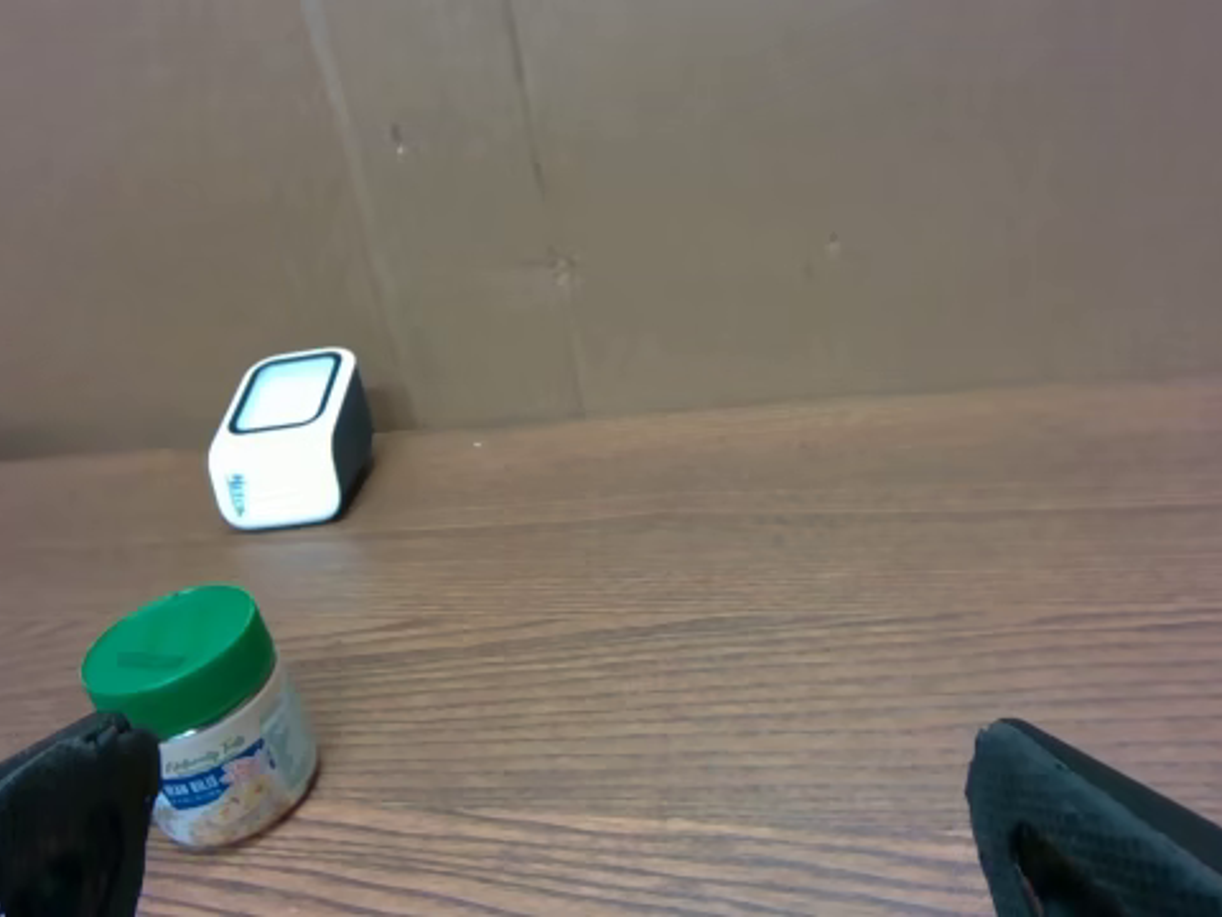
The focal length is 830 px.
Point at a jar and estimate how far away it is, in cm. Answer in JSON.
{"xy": [182, 666], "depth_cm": 29.9}
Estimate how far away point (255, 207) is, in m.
0.643
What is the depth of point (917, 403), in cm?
57.8
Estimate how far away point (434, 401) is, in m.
0.685
